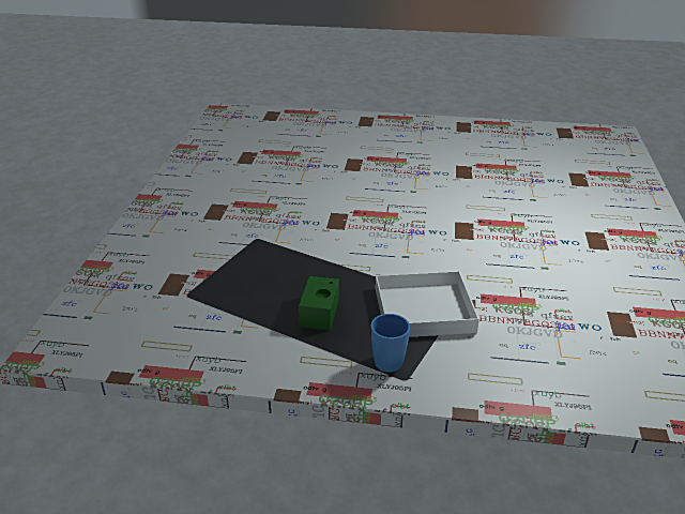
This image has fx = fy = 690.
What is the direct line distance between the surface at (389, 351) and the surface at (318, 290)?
About 7 in.

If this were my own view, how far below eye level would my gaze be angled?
About 34 degrees.

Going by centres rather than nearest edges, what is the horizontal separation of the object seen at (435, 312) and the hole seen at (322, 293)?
About 6 in.

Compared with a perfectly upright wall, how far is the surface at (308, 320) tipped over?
About 0 degrees.

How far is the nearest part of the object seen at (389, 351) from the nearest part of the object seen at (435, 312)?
About 1 in.

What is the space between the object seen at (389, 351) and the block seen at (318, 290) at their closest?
About 3 in.

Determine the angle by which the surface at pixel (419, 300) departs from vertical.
About 90 degrees.

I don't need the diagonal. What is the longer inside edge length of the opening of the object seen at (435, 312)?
About 5 in.

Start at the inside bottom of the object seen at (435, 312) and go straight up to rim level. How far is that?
About 1 in.

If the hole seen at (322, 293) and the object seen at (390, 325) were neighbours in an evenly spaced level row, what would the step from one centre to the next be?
About 6 in.

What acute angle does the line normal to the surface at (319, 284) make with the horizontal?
About 88 degrees.

